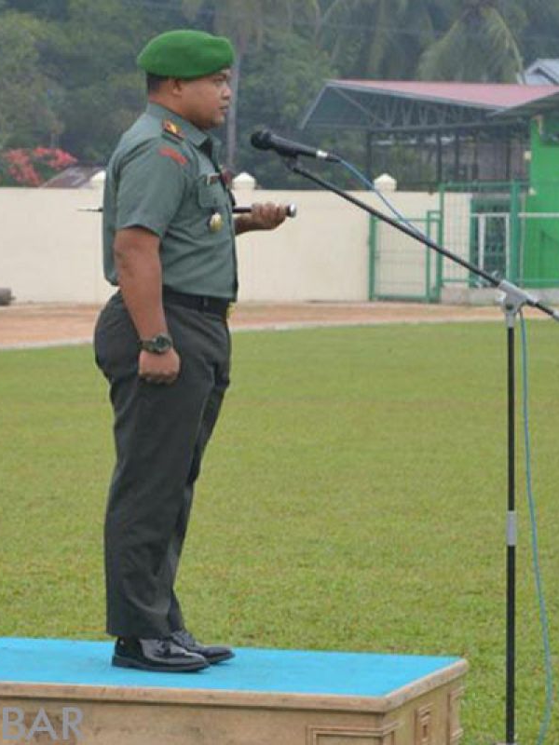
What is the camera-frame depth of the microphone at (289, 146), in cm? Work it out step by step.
Edge pixels: (251, 134), (339, 162)
Physical size parallel to the image plane ≈ 27.4 cm
Apparent size = √((339 − 251)² + (162 − 134)²) = 92 px
Focal length ≈ 2120 px
Depth = focal length × physical size / apparent size = 2120 × 27.4 / 92 = 631.4 cm
